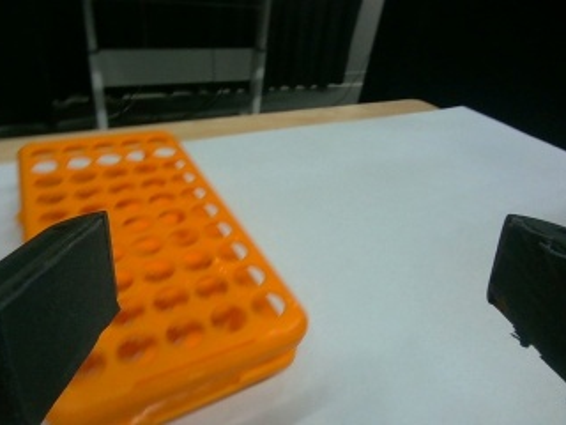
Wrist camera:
Measured from the camera, the farther of the point at (400, 284) and the point at (321, 57) is the point at (321, 57).
For the point at (108, 381) versus the point at (246, 333), closer to the camera is the point at (108, 381).
The straight-line distance between the point at (246, 333) and the point at (321, 57) is 264.3 cm.
Seen from the camera, the point at (39, 170) lies at a depth of 27.5 cm.
Out of the point at (462, 158) and the point at (131, 100), the one further from the camera is the point at (131, 100).
